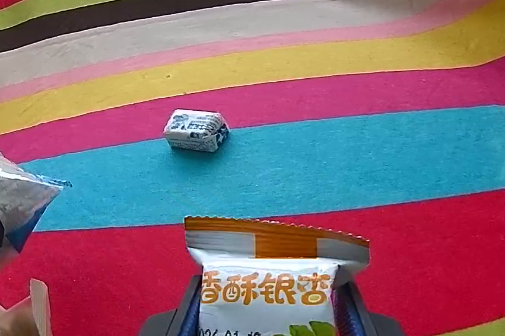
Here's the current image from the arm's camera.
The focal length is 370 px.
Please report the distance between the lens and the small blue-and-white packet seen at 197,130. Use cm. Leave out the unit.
20.2
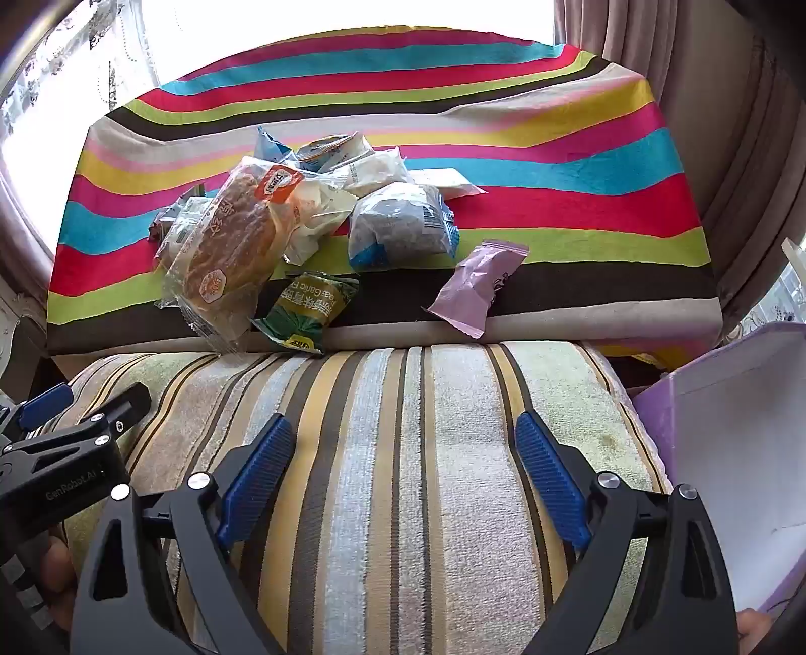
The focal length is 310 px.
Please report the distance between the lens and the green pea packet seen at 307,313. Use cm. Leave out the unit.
17.5
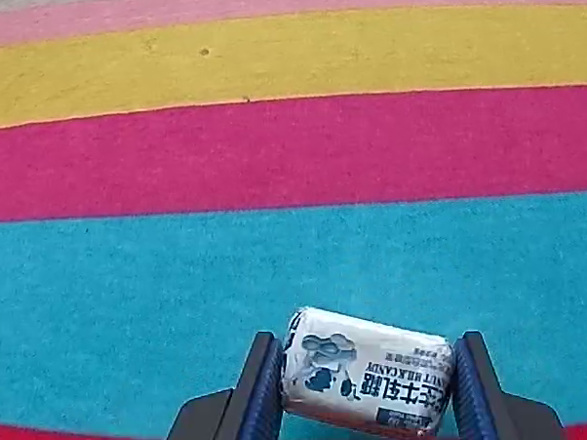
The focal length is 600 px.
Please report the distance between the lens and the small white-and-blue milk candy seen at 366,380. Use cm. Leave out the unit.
11.1
